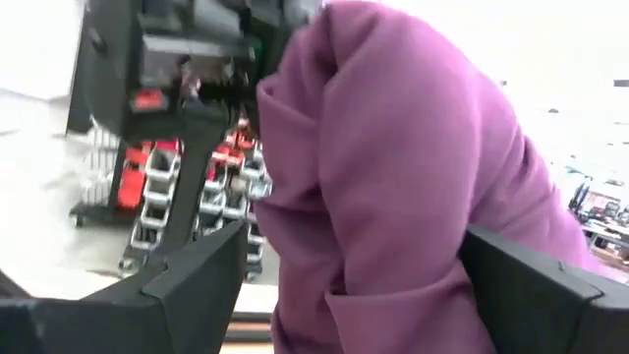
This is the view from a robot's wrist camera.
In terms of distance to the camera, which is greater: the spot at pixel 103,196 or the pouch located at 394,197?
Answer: The spot at pixel 103,196.
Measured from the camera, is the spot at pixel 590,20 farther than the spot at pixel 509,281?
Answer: Yep.
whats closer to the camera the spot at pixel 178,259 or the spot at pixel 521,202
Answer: The spot at pixel 178,259.
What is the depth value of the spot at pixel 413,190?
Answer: 3.1 in.
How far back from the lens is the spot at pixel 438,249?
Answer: 3.1 in.
